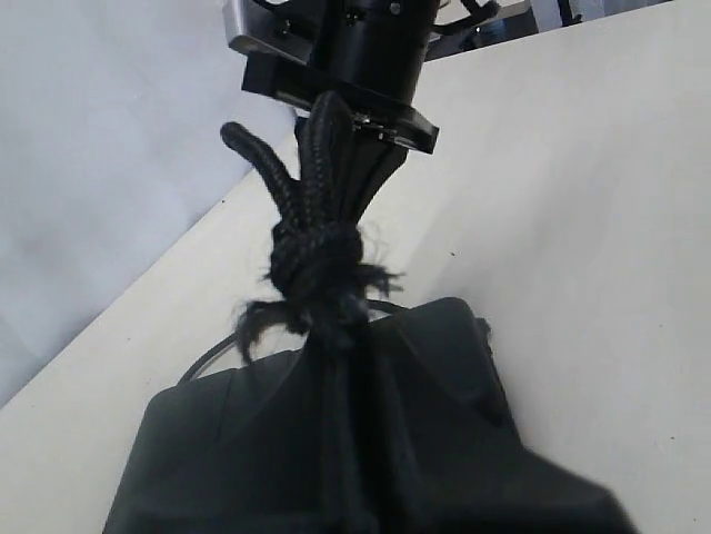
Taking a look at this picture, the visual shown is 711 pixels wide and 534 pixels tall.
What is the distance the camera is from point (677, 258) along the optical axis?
14.74 inches

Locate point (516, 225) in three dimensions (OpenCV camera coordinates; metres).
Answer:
(0.141, -0.015, 0.477)

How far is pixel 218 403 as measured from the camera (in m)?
0.317

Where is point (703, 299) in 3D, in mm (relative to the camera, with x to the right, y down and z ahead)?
(214, 35, 337)

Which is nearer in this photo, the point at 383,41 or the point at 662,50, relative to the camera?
the point at 383,41

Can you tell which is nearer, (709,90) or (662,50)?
(709,90)

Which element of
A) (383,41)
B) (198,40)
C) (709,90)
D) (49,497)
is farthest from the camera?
(198,40)

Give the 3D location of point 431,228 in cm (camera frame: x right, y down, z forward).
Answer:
(7.5, -1.3, 52.3)

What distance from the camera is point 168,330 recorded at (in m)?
0.551

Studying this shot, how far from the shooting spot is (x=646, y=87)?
596mm

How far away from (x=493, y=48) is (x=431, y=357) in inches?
29.59

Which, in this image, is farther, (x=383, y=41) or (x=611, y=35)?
(x=611, y=35)

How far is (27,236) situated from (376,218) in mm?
369

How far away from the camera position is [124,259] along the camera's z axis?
67.4 centimetres

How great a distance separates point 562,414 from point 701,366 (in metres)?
0.078

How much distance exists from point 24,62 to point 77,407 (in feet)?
1.205

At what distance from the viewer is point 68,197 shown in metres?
0.620

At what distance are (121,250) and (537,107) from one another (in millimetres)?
532

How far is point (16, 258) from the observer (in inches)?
22.58

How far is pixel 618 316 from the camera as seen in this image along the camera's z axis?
35.1 centimetres

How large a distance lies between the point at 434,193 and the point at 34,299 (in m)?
0.440

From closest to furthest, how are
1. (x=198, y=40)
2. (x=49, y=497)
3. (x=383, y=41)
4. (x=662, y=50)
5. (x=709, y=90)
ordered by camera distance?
(x=383, y=41) → (x=49, y=497) → (x=709, y=90) → (x=662, y=50) → (x=198, y=40)

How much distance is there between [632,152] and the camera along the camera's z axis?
500 millimetres
